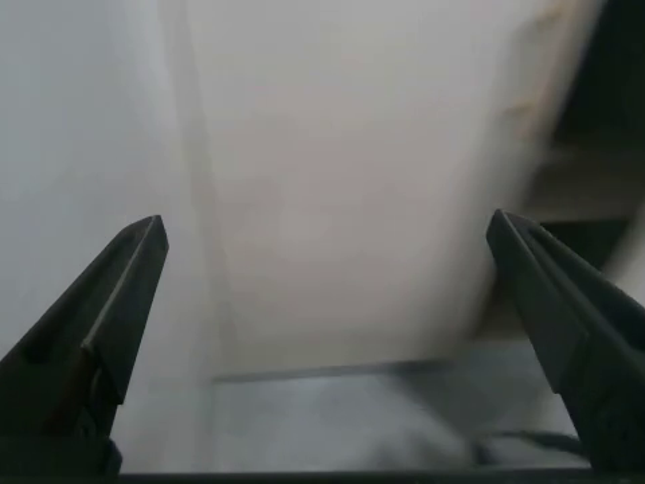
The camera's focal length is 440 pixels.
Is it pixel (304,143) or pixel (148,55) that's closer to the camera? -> Pixel (148,55).
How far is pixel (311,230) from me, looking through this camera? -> Around 0.671 metres.
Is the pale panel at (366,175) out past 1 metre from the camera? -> No.
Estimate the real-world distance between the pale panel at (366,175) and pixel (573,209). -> Around 0.340 metres.
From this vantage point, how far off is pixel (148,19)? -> Around 0.444 metres.
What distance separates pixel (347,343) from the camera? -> Around 0.881 metres.
